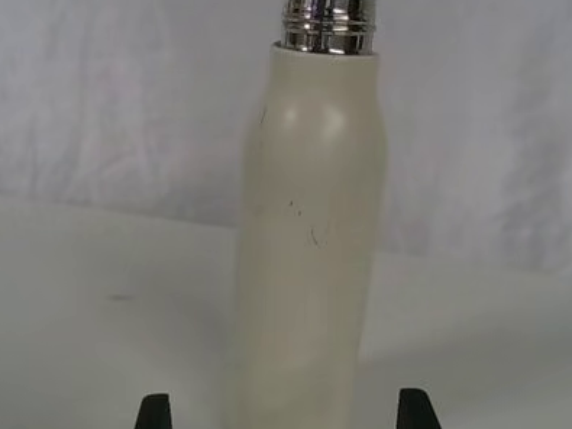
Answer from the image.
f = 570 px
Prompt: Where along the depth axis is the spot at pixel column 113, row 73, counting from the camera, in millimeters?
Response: 609 millimeters.

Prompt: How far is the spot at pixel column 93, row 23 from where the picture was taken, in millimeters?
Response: 595 millimeters.

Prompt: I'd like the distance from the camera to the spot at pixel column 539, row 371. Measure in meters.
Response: 0.391 meters.

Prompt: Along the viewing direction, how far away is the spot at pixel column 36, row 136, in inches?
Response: 25.6 inches.

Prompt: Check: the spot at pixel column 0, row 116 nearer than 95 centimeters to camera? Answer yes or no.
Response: Yes.

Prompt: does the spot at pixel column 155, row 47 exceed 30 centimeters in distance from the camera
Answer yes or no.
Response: Yes.

